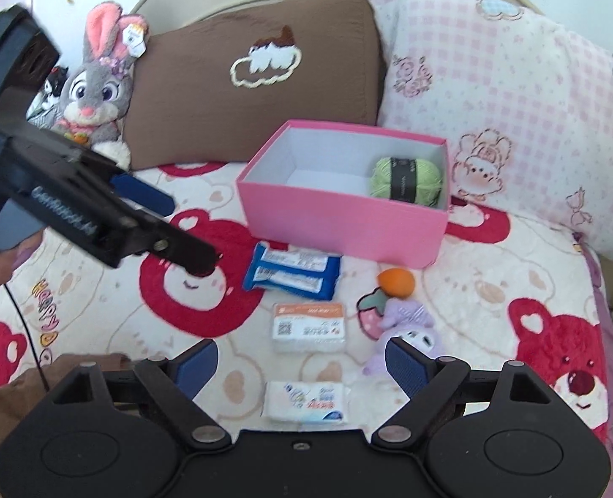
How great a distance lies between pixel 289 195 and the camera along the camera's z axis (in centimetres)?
40.4

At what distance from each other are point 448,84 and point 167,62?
1.991 ft

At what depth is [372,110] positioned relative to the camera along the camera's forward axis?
0.533 metres

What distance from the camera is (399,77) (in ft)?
1.529

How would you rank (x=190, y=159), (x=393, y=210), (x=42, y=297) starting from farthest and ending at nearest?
(x=190, y=159) > (x=42, y=297) > (x=393, y=210)

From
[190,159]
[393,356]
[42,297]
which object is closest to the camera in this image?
[393,356]

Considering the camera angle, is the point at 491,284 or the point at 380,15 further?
the point at 380,15

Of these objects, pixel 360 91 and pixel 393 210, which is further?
pixel 360 91

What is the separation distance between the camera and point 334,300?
1.332ft

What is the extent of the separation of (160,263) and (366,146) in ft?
1.319

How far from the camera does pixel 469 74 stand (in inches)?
15.65

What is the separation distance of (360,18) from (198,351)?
56.1 centimetres

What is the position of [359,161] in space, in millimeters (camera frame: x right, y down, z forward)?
(98, -161, 560)

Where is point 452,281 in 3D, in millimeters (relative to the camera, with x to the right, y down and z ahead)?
(203, 42, 404)

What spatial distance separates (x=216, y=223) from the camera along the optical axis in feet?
1.731

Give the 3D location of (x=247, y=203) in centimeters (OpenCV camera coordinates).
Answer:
(-8.3, -6.6, 44.2)

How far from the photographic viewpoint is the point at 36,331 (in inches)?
14.19

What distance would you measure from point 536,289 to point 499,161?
22.4cm

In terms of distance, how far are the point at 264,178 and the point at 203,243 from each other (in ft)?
1.168

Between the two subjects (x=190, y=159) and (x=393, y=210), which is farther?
(x=190, y=159)

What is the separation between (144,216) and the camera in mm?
127

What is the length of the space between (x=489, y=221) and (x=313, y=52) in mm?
421

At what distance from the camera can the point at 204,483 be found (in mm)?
41
